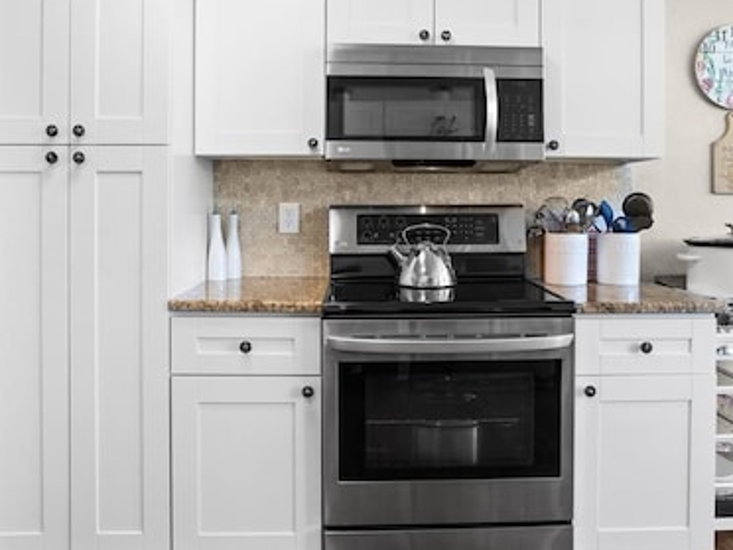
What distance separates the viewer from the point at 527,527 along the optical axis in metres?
2.31

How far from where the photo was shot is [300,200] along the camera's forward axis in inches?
116

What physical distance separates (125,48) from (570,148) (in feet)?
5.07

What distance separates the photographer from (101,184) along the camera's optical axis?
2282mm

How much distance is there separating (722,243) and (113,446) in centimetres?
221

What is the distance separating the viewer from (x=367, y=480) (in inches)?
90.1

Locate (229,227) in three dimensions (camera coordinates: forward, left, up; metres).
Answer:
(2.82, 0.52, 0.18)

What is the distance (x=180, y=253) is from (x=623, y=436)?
59.9 inches

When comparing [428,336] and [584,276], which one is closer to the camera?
[428,336]

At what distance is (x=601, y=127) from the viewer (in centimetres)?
264

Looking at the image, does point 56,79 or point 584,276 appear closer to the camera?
point 56,79

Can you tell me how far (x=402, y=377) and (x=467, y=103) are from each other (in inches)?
38.2

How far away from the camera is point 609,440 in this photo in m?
2.34

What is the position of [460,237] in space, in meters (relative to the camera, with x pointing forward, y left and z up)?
(2.83, -0.36, 0.14)

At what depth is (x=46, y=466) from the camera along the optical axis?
232 centimetres

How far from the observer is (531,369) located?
2.28 metres

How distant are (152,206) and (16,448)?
0.84m

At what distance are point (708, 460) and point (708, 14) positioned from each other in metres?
1.82

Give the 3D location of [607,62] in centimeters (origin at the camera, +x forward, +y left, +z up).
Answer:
(261, -86, 76)

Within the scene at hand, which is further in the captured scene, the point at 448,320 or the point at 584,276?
the point at 584,276

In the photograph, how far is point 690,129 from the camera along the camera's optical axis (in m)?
3.05
